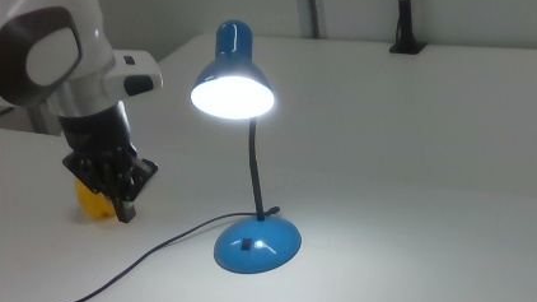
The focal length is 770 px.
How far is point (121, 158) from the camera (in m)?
0.919
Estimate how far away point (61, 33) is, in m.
0.762
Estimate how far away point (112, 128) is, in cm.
89.1
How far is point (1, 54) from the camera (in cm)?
72.0
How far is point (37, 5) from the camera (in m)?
0.754
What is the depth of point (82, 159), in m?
0.953
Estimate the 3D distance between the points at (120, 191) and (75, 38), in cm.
23.3
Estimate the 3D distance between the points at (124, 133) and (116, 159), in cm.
3.6
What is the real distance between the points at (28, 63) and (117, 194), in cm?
26.1
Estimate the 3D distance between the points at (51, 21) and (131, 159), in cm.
21.5
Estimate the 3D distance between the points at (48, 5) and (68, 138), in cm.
18.1
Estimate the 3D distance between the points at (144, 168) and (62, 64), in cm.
19.0
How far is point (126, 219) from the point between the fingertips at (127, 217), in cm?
1.2
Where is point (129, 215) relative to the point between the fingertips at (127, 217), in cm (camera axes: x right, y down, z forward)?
0.6, -0.2, -1.6
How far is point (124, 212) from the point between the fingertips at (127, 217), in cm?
2.1
